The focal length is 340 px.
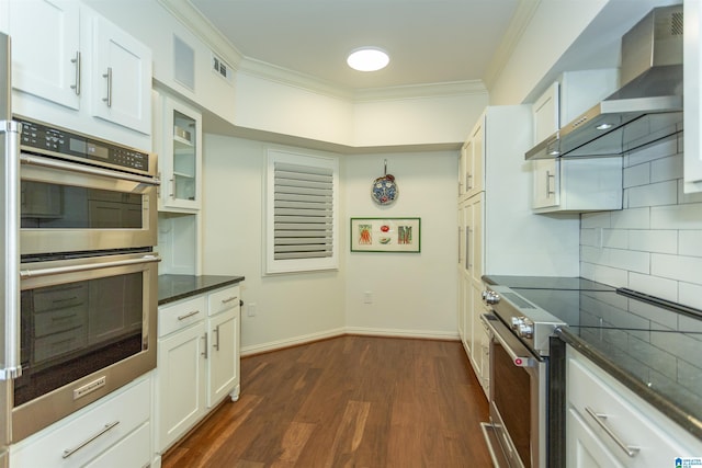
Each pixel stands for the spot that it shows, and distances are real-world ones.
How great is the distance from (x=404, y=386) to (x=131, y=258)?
2157mm

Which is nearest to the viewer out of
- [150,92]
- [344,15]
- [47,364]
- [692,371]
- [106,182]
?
[692,371]

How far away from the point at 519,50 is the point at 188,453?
3312 millimetres

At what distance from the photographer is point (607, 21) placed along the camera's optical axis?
4.59 feet

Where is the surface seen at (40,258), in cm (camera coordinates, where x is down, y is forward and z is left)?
(8, 111, 103)

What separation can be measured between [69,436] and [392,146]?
327cm

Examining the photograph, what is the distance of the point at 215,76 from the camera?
263cm

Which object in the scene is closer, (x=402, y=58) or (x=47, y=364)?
(x=47, y=364)

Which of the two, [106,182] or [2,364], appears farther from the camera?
[106,182]

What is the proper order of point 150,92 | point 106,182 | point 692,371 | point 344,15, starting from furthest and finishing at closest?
point 344,15 → point 150,92 → point 106,182 → point 692,371

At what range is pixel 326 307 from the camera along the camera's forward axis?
3850 millimetres

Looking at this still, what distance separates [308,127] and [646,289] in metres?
2.84

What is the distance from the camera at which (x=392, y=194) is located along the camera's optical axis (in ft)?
12.7

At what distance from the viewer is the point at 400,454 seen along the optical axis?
73.8 inches

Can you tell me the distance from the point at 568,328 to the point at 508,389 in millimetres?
611

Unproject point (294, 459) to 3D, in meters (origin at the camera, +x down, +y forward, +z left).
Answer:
(1.23, 1.82, 0.31)

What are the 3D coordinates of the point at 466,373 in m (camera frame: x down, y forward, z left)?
(1.22, 2.93, -1.01)

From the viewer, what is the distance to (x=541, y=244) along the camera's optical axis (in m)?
2.31

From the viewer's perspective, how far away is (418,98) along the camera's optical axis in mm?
3500

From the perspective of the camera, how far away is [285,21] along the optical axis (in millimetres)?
2387

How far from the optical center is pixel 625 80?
150 cm

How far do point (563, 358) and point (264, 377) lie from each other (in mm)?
2344

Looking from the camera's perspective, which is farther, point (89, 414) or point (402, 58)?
point (402, 58)
